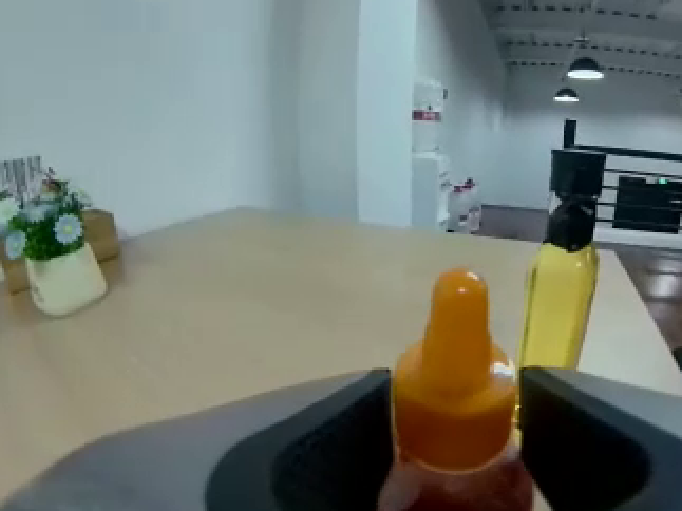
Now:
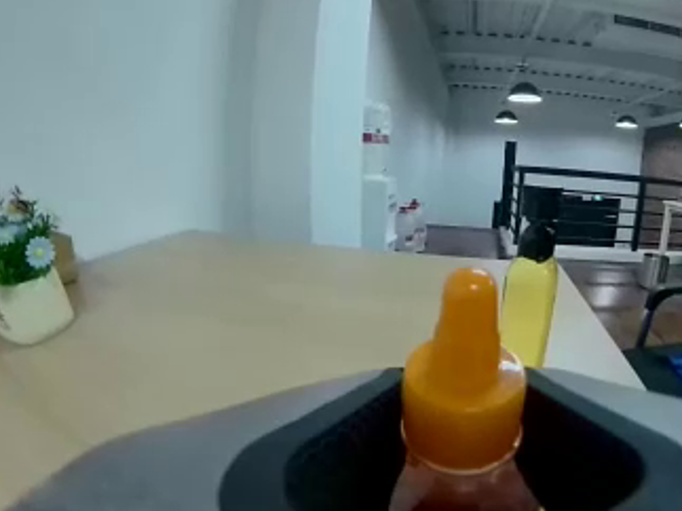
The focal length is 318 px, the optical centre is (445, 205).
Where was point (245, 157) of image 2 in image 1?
[294, 136]
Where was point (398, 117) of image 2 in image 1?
[451, 94]
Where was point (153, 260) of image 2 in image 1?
[195, 236]
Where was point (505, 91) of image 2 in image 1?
[565, 68]
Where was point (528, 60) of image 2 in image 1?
[589, 34]
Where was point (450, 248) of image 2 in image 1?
[505, 229]
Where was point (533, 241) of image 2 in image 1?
[563, 229]
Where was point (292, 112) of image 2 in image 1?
[338, 90]
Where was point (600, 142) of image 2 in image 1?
[666, 122]
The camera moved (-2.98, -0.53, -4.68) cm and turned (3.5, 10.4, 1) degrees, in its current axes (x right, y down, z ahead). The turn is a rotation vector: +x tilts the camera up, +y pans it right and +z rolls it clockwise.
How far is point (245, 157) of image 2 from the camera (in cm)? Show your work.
Match in image 1: (294, 136)
Lens distortion: too large to triangulate
Depth ≈ 102.6 cm
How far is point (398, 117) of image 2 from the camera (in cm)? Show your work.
Match in image 1: (451, 94)
Lens distortion: small
Without the rotation = (451, 94) rotated by (-3.5, -10.4, -1) degrees = (391, 114)
Disparity in x = 391 - 398 = -7 px, too small to triangulate
Depth ≈ 289.2 cm
